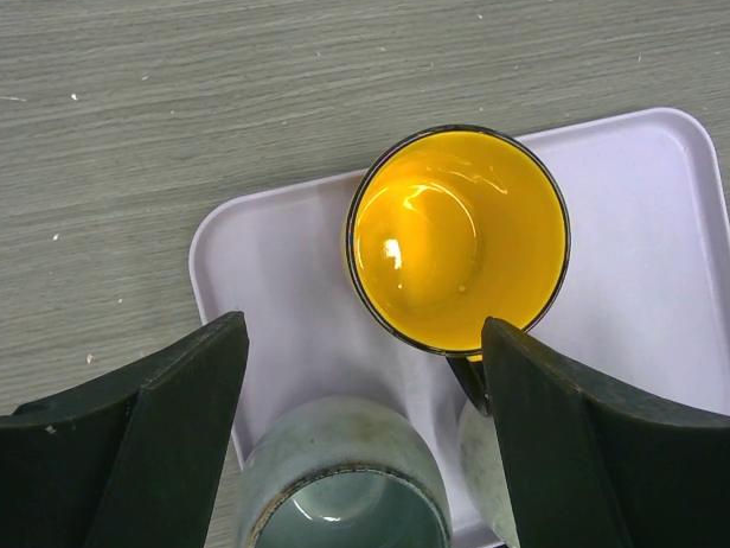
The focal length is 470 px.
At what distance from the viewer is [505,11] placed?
26.4 centimetres

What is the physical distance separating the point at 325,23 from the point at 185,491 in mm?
239

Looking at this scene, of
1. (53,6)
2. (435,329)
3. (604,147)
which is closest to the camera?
(435,329)

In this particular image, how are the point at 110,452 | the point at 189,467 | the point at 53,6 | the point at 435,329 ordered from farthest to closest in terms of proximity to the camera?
the point at 53,6 → the point at 435,329 → the point at 189,467 → the point at 110,452

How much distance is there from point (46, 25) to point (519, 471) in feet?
0.96

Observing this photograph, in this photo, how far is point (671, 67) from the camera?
0.28 m

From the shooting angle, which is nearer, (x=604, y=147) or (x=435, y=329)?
(x=435, y=329)

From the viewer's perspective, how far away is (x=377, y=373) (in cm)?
25.9

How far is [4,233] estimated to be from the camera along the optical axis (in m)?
0.23

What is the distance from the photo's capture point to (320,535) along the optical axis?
0.765 ft

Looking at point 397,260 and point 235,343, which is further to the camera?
point 397,260

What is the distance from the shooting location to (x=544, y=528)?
0.314ft

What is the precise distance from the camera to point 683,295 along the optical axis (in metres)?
0.28

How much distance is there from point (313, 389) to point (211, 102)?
0.536ft

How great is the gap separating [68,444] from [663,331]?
1.027 feet

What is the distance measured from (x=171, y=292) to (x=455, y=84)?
0.19m

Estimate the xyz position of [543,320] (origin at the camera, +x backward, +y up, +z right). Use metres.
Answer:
(-0.271, -0.028, 0.105)

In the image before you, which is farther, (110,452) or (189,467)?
(189,467)

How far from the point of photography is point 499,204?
21.3 centimetres

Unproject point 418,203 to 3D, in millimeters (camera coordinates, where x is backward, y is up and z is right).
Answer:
(-250, 38, 29)

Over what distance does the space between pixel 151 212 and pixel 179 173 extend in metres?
0.03

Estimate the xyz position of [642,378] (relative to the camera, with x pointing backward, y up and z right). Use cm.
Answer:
(-28.0, -6.4, 17.0)

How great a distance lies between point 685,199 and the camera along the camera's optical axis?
28.0 cm
